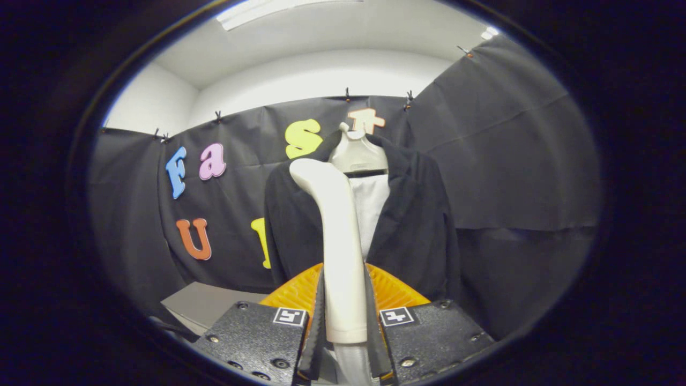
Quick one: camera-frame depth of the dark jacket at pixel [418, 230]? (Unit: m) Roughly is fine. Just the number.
0.32

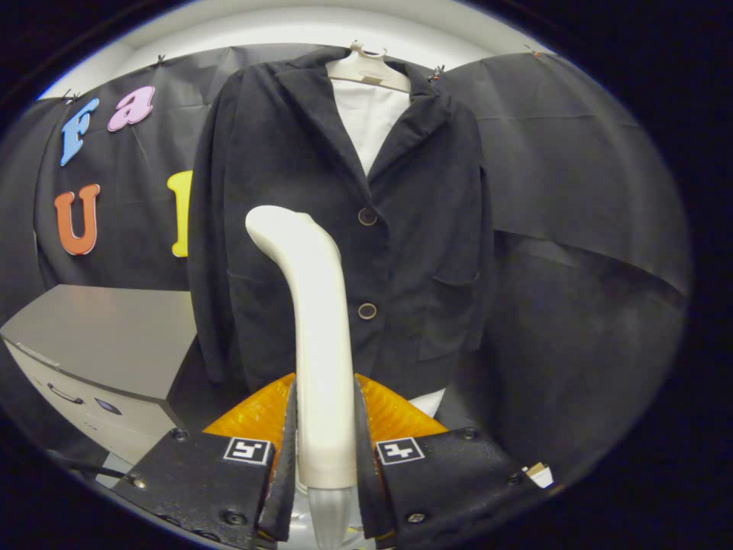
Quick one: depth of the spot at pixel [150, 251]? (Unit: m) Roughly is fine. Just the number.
0.57

